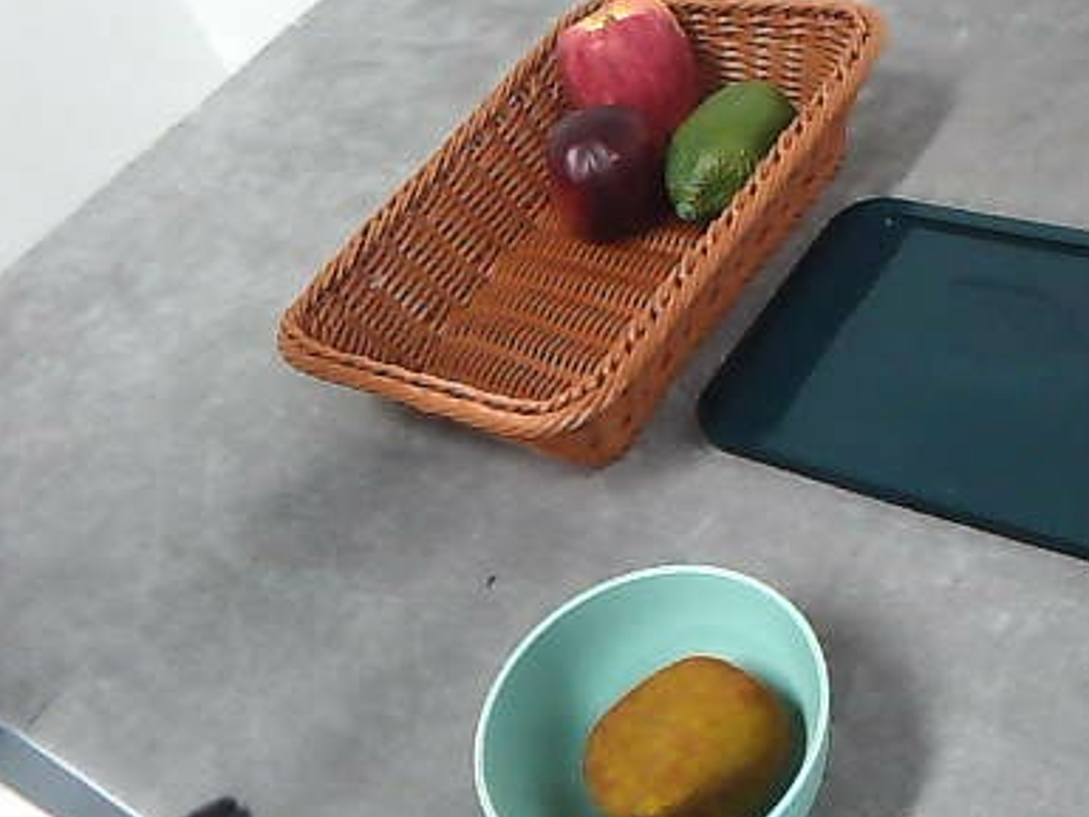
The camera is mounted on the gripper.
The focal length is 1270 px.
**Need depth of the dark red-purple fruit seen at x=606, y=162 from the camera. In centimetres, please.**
About 60.4 cm.

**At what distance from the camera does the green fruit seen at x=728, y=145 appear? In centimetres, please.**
About 59.1 cm.

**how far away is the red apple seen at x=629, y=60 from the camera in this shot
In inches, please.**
About 25.0 in.

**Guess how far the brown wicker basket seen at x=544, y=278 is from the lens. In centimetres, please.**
About 64.5 cm.

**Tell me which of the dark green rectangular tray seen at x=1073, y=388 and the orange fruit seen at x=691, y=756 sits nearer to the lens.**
The orange fruit.

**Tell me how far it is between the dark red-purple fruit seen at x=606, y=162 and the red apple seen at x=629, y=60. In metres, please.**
About 0.068 m.

